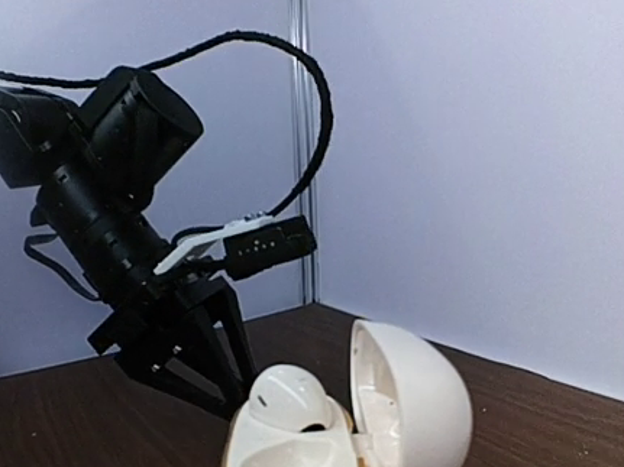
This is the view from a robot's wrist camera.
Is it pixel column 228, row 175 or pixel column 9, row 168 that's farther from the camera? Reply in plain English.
Given pixel column 228, row 175 and pixel column 9, row 168, the farther one from the lens is pixel column 228, row 175.

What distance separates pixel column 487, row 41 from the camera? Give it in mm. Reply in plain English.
Along the camera's viewing axis, pixel column 487, row 41 is 662 mm out.

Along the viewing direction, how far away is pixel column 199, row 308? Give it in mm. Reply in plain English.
From the viewpoint of this photo, pixel column 199, row 308 is 285 mm away.

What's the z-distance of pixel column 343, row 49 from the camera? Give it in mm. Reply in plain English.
Judging by eye, pixel column 343, row 49 is 901 mm from the camera.

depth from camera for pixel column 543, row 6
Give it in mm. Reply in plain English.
The depth of pixel column 543, row 6 is 579 mm.

